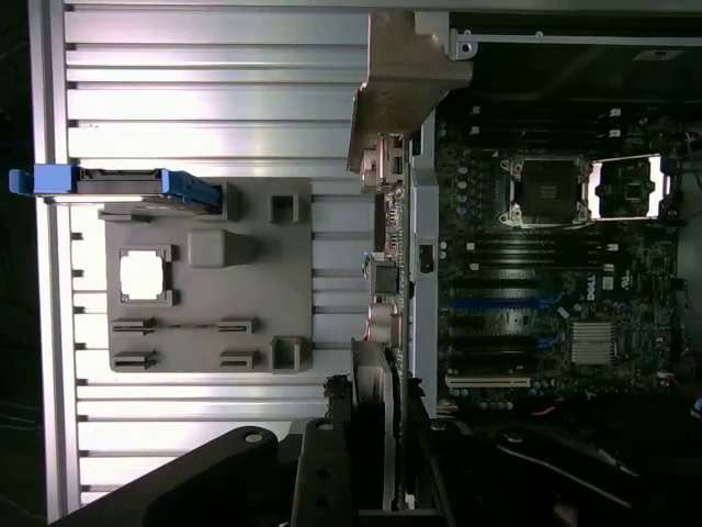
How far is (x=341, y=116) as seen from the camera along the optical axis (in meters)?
0.461

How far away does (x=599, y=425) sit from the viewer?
390 millimetres

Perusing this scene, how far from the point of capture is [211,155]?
18.25 inches

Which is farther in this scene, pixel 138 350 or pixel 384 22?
pixel 138 350

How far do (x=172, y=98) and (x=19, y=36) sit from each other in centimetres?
124.4

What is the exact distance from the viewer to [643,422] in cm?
38.8

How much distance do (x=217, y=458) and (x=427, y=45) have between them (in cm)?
10.7

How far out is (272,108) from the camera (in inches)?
18.13

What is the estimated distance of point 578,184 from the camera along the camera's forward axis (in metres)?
0.446

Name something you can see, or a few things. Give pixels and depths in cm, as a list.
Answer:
- gpu [375, 378]: 13.1 cm

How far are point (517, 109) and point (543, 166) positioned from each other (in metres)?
0.065

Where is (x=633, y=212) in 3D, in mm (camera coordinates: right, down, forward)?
(300, -60, 452)

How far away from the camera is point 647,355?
46.1cm

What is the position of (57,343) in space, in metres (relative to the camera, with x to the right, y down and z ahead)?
(-0.322, 0.082, 0.470)

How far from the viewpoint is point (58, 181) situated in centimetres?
30.3

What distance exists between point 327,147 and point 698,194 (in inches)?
15.69

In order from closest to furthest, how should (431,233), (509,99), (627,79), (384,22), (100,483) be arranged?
(384,22) → (431,233) → (627,79) → (509,99) → (100,483)

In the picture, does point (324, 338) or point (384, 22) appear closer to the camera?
point (384, 22)
